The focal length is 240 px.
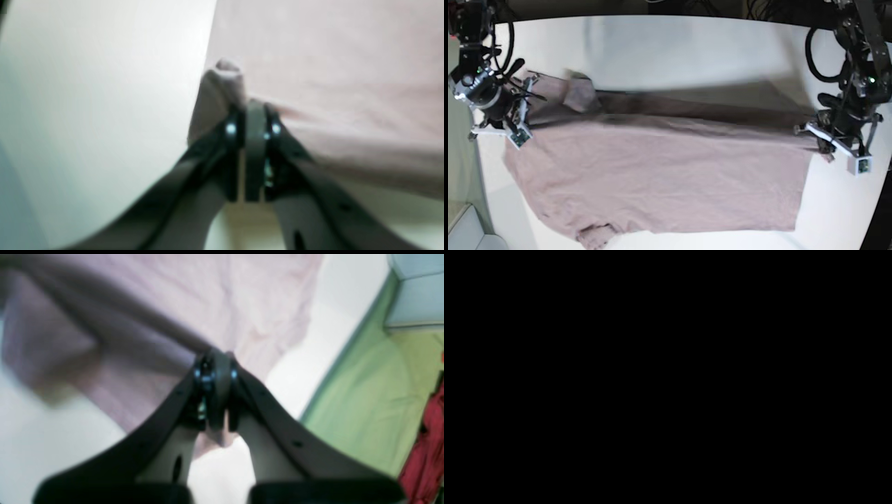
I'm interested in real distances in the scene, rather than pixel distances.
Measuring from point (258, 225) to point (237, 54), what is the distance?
18.8 cm

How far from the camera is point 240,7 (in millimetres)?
294

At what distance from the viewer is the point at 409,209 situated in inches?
8.47

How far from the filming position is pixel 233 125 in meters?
0.104

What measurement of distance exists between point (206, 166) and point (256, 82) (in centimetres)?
18.5

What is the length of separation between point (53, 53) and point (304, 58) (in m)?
0.302

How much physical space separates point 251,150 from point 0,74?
364 millimetres

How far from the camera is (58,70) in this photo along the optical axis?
0.307 metres

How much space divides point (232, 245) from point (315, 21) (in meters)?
0.275

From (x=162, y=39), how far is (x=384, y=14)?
275 millimetres

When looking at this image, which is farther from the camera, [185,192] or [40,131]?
[40,131]

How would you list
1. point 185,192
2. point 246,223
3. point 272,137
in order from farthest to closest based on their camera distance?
1. point 246,223
2. point 272,137
3. point 185,192

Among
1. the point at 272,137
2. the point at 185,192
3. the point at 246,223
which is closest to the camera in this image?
the point at 185,192

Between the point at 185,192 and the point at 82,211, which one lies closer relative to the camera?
the point at 185,192

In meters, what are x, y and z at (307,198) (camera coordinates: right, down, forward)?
(0.026, 0.022, 0.068)

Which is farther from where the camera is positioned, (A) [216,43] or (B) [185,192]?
(A) [216,43]

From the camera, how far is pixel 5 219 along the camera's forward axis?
0.278 meters

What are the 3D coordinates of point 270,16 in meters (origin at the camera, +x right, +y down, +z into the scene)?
(0.059, -0.131, 0.284)

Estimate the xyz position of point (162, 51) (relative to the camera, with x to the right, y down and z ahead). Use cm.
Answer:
(-7.0, -8.8, 29.6)

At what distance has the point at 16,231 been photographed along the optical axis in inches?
10.79

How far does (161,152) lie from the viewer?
0.893 feet

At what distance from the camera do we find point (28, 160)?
0.948 feet

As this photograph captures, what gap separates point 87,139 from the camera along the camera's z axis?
0.936 ft
